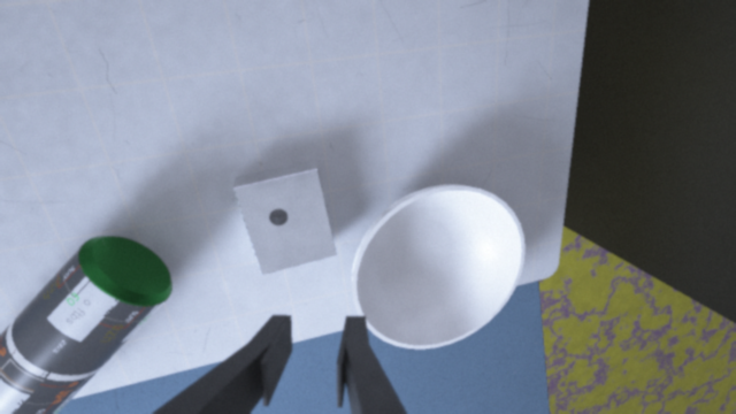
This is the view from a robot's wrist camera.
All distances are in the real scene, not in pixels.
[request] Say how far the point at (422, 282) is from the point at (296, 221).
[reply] Roughly 120 mm
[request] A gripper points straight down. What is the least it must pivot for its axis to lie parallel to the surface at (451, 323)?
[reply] Roughly 24 deg
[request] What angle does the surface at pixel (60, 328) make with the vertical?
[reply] Roughly 73 deg
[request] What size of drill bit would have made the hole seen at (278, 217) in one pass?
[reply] Roughly 11 mm
